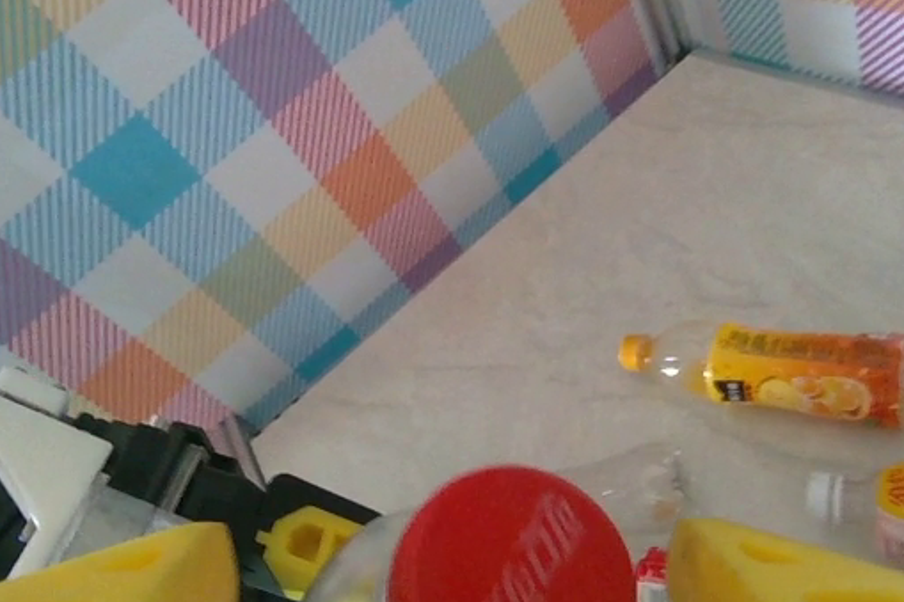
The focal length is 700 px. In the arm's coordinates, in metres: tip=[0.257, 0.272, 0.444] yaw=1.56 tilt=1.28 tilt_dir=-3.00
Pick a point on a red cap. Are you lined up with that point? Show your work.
Red cap: at (508, 585)
Going straight down, the gripper lands at: (448, 556)
Gap right in the picture: about 0.008 m
Gap up in the picture: about -0.006 m
Picture right, in the arm's axes = (cos(yaw), sin(yaw)) = (cos(1.56), sin(1.56)) = (0.011, 1.000)
Picture up, in the arm's axes = (-sin(yaw), cos(yaw)) = (-1.000, 0.011)
Move = gap right * picture right + gap up * picture up = 0.008 * (0.011, 1.000) + (-0.006) * (-1.000, 0.011) = (0.006, 0.008) m
Target = tip + move = (0.257, 0.272) + (0.006, 0.008) = (0.263, 0.280) m
Distance to move = sqrt(0.006^2 + 0.008^2) = 0.010 m
Lined up (within 0.02 m)? 0.010 < 0.02, so yes
